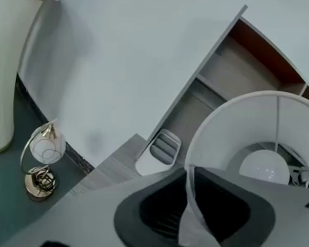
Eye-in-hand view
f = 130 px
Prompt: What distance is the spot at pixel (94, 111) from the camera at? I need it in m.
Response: 0.606 m

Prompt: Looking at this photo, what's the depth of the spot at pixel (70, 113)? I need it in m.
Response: 0.664 m

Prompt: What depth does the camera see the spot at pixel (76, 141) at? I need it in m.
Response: 0.706 m

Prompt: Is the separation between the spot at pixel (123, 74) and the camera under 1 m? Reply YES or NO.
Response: YES

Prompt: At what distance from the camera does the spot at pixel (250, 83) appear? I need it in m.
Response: 0.367 m

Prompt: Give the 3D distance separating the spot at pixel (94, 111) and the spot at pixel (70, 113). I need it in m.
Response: 0.188 m

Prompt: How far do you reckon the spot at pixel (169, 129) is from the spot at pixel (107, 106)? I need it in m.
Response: 0.298 m

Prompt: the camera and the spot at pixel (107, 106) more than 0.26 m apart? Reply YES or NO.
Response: YES

